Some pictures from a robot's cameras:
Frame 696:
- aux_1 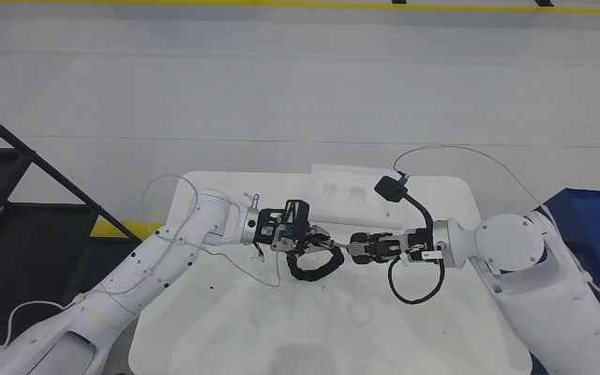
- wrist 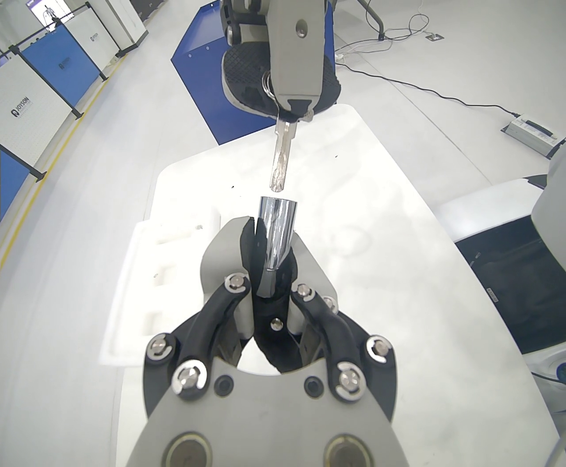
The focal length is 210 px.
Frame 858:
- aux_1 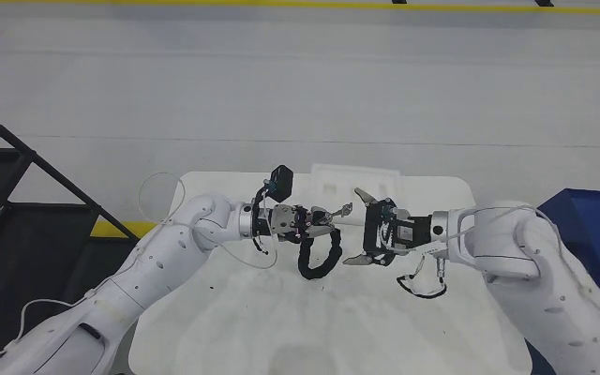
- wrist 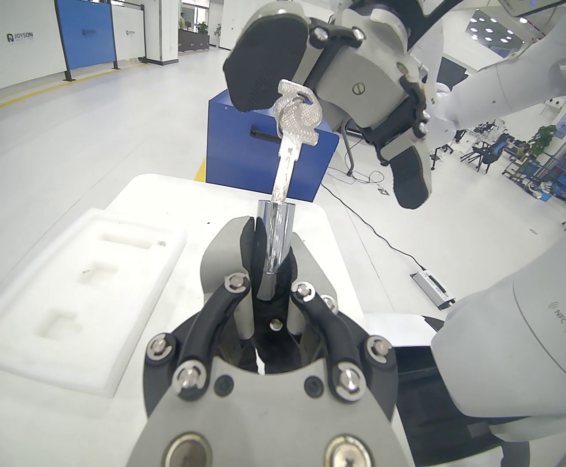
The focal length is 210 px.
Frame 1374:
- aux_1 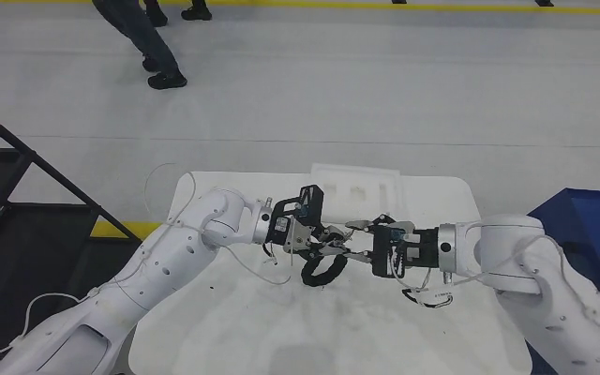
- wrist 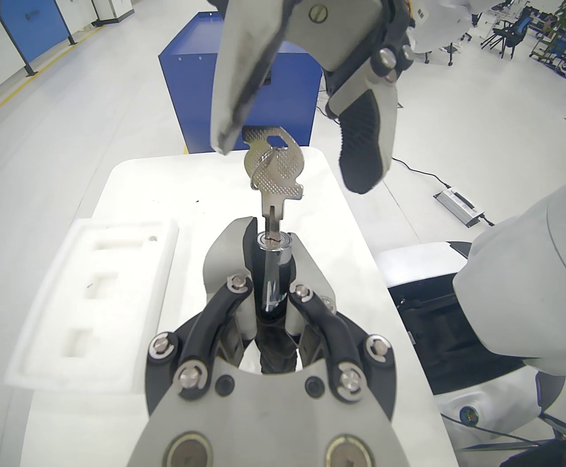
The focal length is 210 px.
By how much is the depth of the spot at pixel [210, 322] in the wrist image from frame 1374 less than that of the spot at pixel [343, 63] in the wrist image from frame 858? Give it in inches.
2.3 inches.
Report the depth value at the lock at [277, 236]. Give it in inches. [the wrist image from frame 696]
3.9 inches.
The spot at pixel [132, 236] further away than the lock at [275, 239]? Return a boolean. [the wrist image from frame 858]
True
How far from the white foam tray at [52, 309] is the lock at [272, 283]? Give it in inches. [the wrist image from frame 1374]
16.9 inches.
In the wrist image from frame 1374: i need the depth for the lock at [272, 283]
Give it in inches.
3.9 inches.
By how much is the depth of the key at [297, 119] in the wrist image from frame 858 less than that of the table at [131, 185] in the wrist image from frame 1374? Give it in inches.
16.6 inches.
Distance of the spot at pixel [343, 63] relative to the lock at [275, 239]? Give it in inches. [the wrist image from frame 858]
5.0 inches.
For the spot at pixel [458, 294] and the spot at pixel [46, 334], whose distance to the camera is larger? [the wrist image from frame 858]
The spot at pixel [458, 294].
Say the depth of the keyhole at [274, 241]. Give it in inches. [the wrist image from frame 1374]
3.8 inches.
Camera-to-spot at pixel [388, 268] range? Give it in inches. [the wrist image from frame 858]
60.3 inches.
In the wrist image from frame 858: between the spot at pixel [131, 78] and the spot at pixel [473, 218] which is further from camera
The spot at pixel [131, 78].
